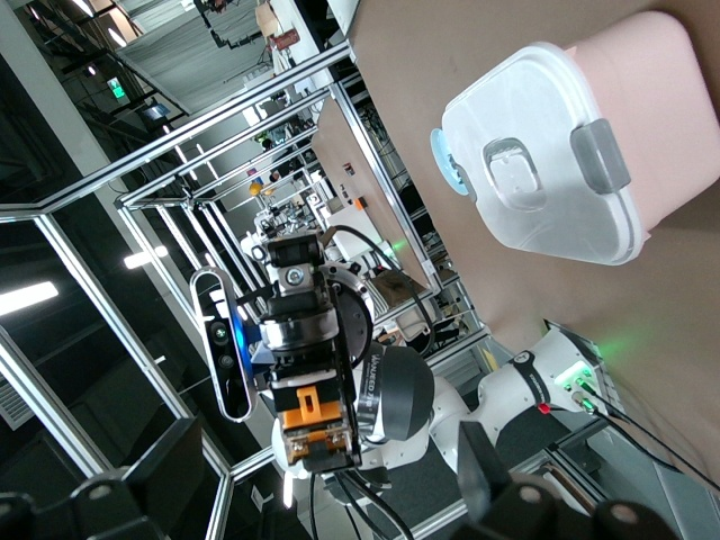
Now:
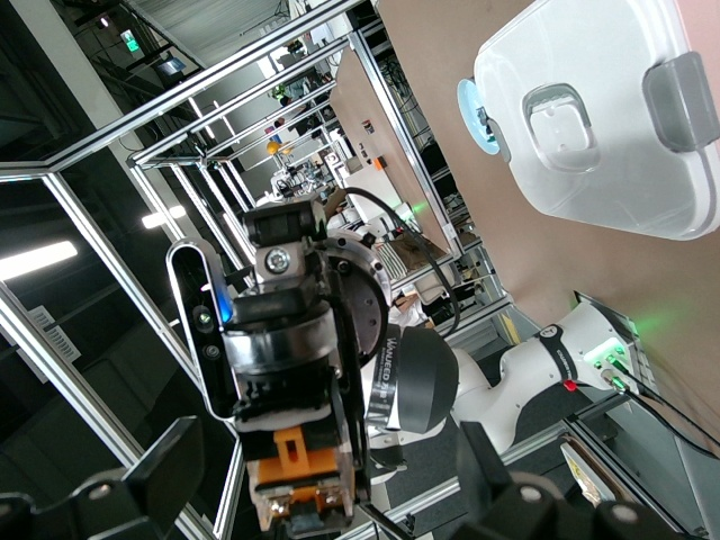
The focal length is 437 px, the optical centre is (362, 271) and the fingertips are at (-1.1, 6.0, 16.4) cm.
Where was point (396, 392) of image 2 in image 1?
[380, 401]
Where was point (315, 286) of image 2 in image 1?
[320, 295]
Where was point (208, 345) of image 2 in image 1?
[223, 355]
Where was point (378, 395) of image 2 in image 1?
[364, 405]
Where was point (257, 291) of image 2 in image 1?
[280, 296]
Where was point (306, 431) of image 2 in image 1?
[319, 388]
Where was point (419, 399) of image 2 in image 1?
[400, 408]
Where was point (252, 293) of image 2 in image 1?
[279, 297]
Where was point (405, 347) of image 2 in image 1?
[387, 361]
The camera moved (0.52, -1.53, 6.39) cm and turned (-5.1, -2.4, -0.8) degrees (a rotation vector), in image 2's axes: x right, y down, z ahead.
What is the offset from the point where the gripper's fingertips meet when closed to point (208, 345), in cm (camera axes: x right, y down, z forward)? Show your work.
Match in image 1: (223, 355)
Lens distortion: small
Corrected for the turn = (223, 355) rotated by (5.1, 2.4, 0.8) degrees = (244, 313)
Parallax in x = 244 - 208 = 36 px
Pixels from centre = 244 - 362 = -118 px
Depth = (focal length * move right - pixels from centre * move ahead) / parallax = (437 * 0.52 - (-118) * 6.39) / 36 = (227.24 - (-754.02)) / 36 = 981.26 / 36 = 27.3 cm
Right of the camera = (x - centre x) * depth / focal length = (208 - 362) * 27.3 / 437 = -9.6 cm
Down from the camera = (y - centre y) * depth / focal length = (345 - 271) * 27.3 / 437 = 4.6 cm
Offset = (right, down, depth) - fingertips = (-9.6, 4.6, 27.3) - (-1.1, 6.0, 16.4) = (-8.5, -1.4, 10.9) cm
Would closing now pinch that exact spot? no
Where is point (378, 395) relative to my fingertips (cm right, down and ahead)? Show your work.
Match in image 1: (364, 405)
Lens distortion: small
Corrected for the turn = (364, 405) rotated by (5.1, 2.4, 0.8) degrees = (381, 364)
Parallax in y = 364 - 395 = -31 px
Pixels from centre = 364 - 271 = 93 px
Depth = (focal length * move down - pixels from centre * move ahead) / parallax = (437 * (-1.53) - 93 * 6.39) / (-31) = (-668.61 - 594.27) / (-31) = -1262.88 / (-31) = 40.7 cm
Right of the camera = (x - centre x) * depth / focal length = (378 - 362) * 40.7 / 437 = 1.5 cm
Down from the camera = (y - centre y) * depth / focal length = (395 - 271) * 40.7 / 437 = 11.5 cm
Offset = (right, down, depth) - fingertips = (1.5, 11.5, 40.7) - (-1.1, 6.0, 16.4) = (2.6, 5.5, 24.3) cm
Would closing now pinch that exact spot? no
